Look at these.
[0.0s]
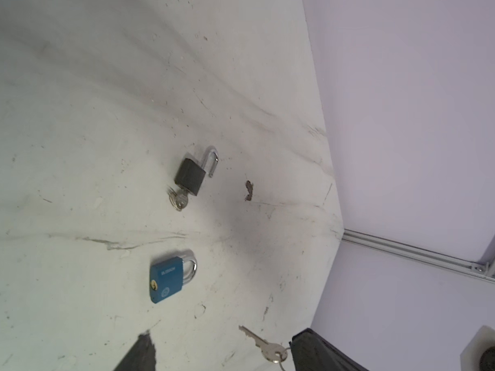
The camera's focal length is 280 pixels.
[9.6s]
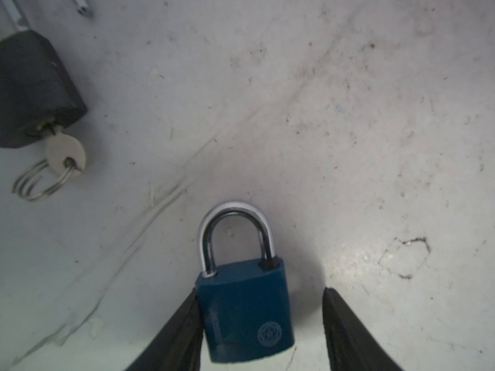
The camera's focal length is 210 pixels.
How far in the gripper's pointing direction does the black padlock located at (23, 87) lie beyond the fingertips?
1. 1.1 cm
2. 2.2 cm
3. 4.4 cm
2
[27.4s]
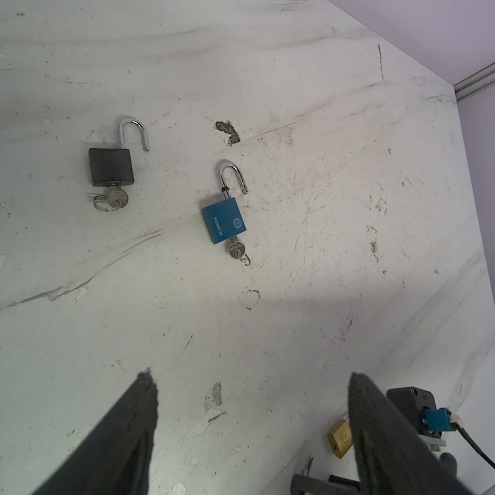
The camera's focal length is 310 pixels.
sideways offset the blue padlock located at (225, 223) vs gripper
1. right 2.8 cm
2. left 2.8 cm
2
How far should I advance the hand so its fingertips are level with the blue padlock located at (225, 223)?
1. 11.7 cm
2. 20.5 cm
2
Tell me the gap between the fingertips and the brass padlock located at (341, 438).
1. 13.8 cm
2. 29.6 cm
2
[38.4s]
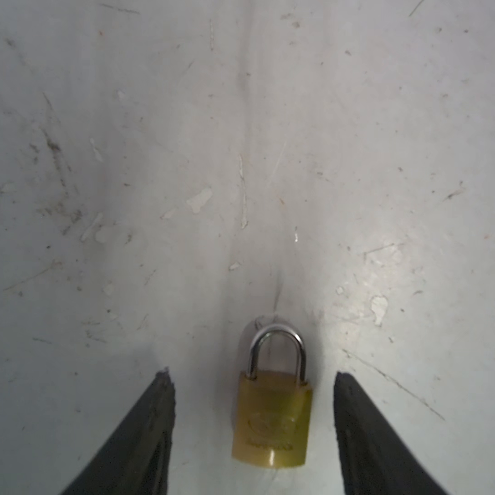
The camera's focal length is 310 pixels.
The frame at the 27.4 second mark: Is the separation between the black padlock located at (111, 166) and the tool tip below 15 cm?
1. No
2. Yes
1
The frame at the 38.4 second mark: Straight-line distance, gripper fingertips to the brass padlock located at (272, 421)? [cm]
1.3 cm
